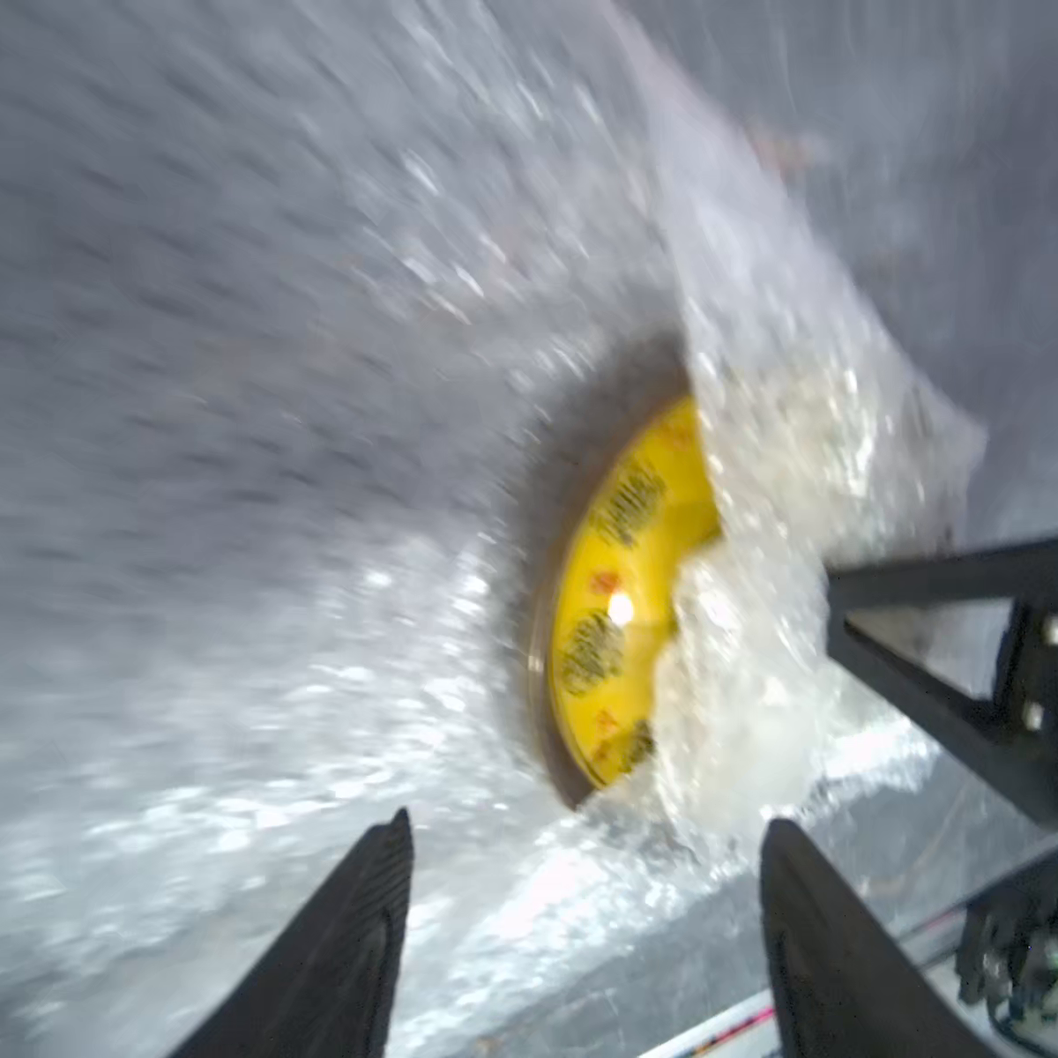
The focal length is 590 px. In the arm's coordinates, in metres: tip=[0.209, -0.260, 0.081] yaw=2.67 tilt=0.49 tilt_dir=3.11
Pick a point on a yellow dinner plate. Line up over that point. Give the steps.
Yellow dinner plate: pixel (618, 587)
Going straight down, the gripper lands at: (444, 656)
Gap right in the picture ≈ 0.046 m
Gap up in the picture ≈ 0.015 m
Picture right, in the arm's axes = (cos(yaw), sin(yaw)) = (cos(2.67), sin(2.67)) = (-0.891, 0.454)
Picture up, in the arm's axes = (-sin(yaw), cos(yaw)) = (-0.454, -0.891)
Move = gap right · picture right + gap up · picture up = 0.046 · (-0.891, 0.454) + 0.015 · (-0.454, -0.891) = (-0.048, 0.008) m
New position = tip + move = (0.209, -0.260) + (-0.048, 0.008) = (0.161, -0.252) m
Distance to move = √((-0.048)² + 0.008²) = 0.049 m
Lined up before moving (within 0.02 m)? 0.049 ≥ 0.02, so no
